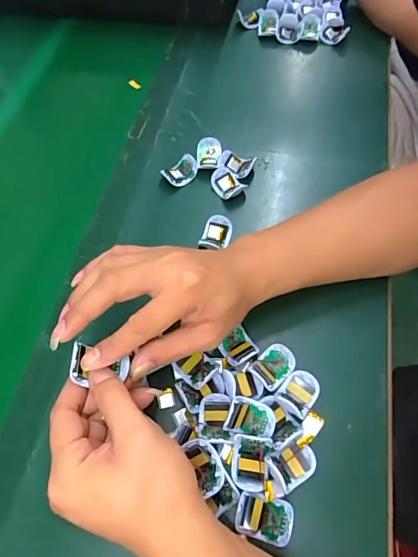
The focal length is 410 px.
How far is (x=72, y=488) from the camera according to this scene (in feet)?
0.80

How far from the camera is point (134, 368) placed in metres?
0.30

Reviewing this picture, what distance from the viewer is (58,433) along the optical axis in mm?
263

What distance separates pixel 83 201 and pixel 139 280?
0.69 metres

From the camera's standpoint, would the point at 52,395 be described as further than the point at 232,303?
Yes

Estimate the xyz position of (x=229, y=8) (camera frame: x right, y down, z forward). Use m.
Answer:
(0.032, -0.430, 0.628)

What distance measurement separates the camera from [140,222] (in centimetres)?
48.8

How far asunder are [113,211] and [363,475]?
0.37m

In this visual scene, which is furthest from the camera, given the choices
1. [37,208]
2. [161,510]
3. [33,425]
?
[37,208]

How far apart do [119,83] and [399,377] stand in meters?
0.69

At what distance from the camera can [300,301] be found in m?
0.41

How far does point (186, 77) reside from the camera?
585mm

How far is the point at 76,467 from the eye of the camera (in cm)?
25.0

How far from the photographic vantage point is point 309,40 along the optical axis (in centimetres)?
61.1

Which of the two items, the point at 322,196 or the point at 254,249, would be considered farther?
the point at 322,196

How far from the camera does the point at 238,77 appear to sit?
590mm

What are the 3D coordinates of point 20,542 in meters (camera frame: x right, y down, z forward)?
(-0.147, 0.205, 0.325)

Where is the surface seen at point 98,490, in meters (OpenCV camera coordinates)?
(-0.064, 0.123, 0.241)

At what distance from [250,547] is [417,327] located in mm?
1109

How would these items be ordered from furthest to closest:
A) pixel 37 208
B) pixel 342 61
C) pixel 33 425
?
pixel 37 208, pixel 342 61, pixel 33 425

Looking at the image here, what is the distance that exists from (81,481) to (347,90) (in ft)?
1.85

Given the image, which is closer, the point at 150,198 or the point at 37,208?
the point at 150,198

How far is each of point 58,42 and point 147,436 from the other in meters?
0.75
